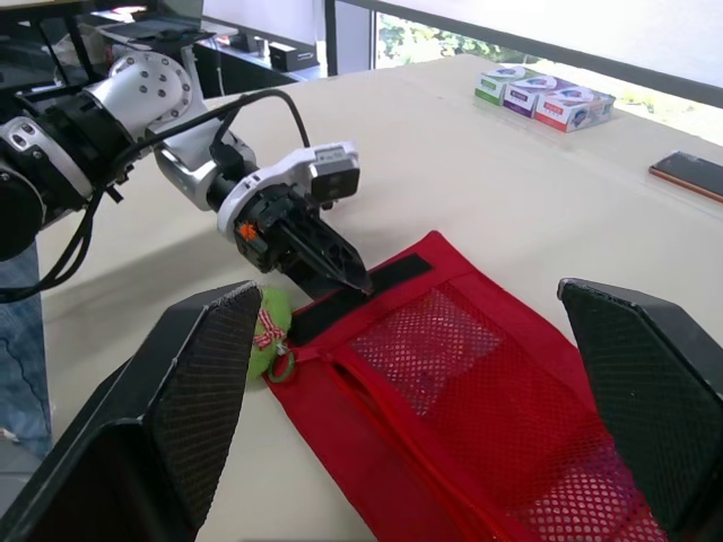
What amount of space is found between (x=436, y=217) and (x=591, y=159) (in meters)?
0.235

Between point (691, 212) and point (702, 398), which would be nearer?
point (702, 398)

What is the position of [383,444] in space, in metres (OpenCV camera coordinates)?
(0.010, 0.101, 0.247)

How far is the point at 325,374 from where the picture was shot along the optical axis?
0.282 metres

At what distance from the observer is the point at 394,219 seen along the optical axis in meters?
0.414

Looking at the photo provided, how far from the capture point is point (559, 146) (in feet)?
1.775

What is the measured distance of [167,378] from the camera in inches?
2.42

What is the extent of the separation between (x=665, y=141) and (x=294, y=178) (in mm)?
498

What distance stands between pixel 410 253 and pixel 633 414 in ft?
0.968

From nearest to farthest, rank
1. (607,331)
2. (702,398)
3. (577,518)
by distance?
(702,398)
(607,331)
(577,518)

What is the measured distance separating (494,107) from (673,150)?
23.3 centimetres

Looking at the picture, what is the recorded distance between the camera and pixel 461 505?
0.218 meters

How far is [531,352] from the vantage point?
288 mm

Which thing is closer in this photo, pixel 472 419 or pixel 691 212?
pixel 472 419

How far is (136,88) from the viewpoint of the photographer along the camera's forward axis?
299 mm

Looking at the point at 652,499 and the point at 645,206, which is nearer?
the point at 652,499

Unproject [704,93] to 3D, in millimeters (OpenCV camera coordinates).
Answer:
(515, -261, 664)

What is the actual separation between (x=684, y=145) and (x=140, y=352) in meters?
0.663

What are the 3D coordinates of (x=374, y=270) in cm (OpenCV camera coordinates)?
(0.7, 0.4, 35.1)

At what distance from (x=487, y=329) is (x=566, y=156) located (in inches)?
12.47

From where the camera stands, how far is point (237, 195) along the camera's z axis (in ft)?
0.988

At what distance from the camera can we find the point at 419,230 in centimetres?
40.0

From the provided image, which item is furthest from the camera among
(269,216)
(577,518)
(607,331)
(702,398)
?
(269,216)
